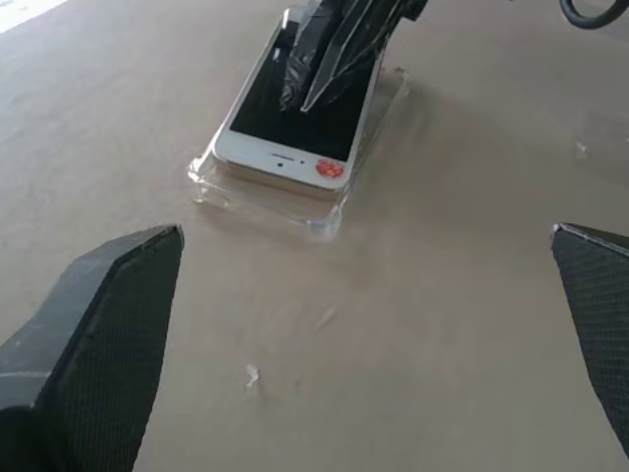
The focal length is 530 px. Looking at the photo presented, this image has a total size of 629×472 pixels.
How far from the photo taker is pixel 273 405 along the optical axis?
148 mm

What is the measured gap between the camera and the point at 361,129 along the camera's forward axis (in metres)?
0.219

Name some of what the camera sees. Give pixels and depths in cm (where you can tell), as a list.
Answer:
- clear plastic phone case [274, 193]
- white smartphone [295, 119]: 21.9 cm

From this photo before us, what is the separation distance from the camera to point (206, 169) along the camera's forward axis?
20.4cm

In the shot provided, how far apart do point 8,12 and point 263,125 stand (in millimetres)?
153

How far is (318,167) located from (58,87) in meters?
0.122

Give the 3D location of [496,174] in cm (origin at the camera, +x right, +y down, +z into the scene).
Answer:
(7.8, -2.7, 22.3)

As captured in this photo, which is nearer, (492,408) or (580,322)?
(580,322)

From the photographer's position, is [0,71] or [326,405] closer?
[326,405]

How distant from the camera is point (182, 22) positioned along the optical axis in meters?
0.275

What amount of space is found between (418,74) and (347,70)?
2.60 inches

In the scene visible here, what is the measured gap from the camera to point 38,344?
0.206 feet

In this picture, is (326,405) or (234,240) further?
(234,240)

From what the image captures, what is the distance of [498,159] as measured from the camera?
0.231 metres

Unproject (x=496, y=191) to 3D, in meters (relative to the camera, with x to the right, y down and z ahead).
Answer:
(0.075, -0.018, 0.216)

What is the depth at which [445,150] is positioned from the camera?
23.0cm

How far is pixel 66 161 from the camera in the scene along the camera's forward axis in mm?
198

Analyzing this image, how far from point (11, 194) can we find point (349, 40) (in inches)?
5.54
